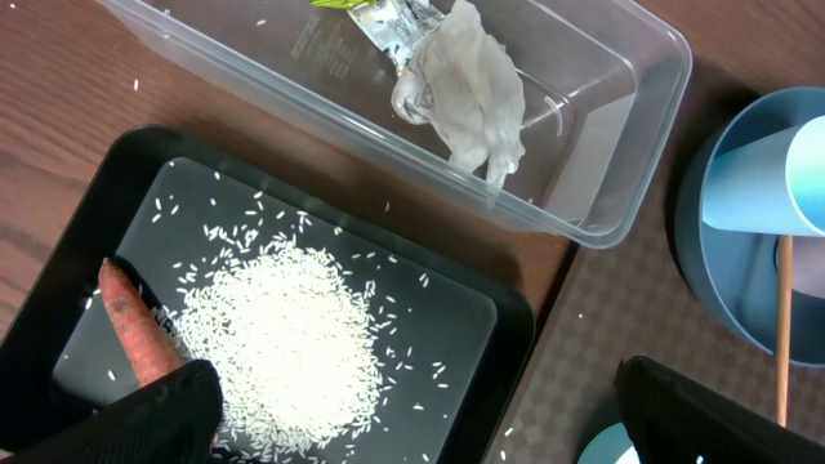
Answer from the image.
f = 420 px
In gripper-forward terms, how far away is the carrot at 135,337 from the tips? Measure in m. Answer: ~0.119 m
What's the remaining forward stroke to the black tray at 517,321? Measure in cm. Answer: ~16.2 cm
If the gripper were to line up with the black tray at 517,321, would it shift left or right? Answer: right
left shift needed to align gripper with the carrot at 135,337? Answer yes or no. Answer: yes
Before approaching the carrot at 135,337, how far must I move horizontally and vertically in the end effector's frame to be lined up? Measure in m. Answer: left 0.162 m; down 0.088 m
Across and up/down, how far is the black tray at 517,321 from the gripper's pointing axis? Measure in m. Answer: right 0.071 m; down 0.110 m
